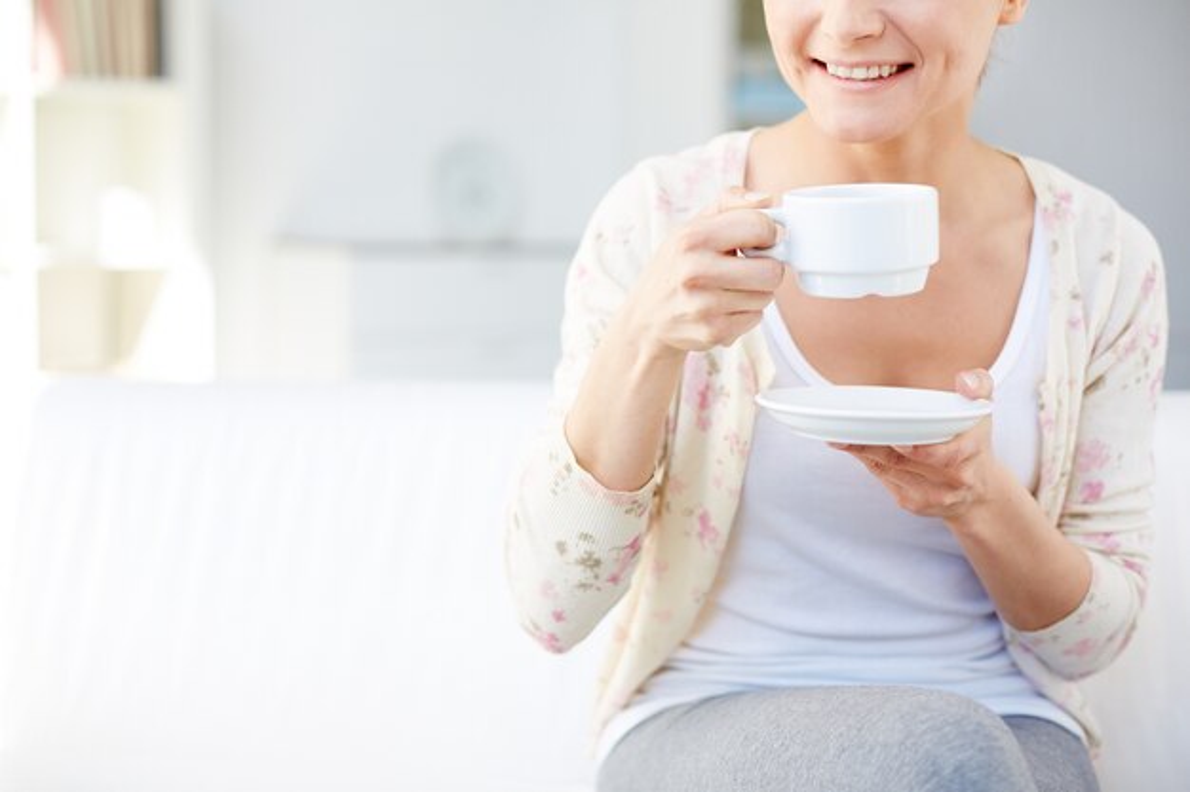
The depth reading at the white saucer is 164 centimeters.
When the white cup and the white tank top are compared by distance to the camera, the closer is the white cup.
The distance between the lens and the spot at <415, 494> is 228 centimeters.
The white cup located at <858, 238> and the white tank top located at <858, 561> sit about 35 centimeters from each other.
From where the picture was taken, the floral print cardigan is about 192 centimeters away.
